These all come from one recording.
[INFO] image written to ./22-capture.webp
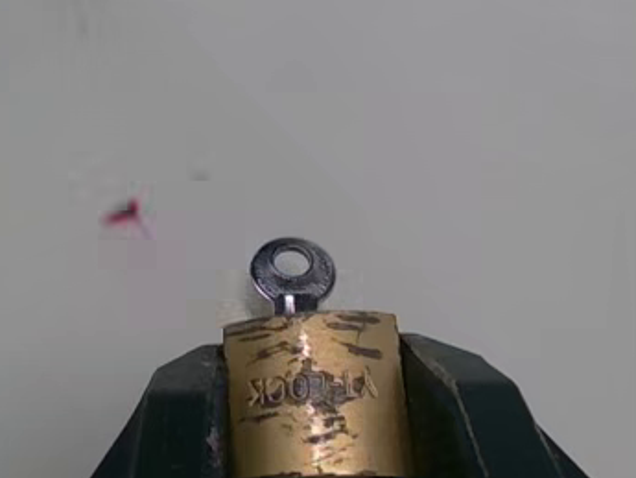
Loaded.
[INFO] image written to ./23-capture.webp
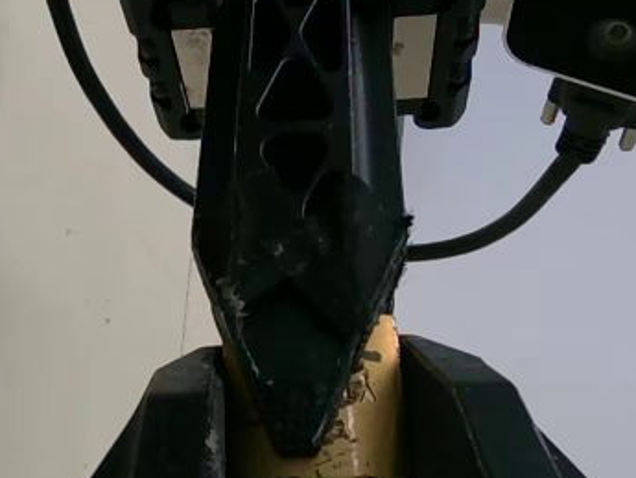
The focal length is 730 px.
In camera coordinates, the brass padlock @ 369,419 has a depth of 85 millimeters.
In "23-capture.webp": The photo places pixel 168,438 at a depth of 71 millimeters.
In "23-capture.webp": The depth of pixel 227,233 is 92 millimeters.
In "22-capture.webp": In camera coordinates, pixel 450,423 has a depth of 77 millimeters.
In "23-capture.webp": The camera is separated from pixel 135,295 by 357 millimeters.
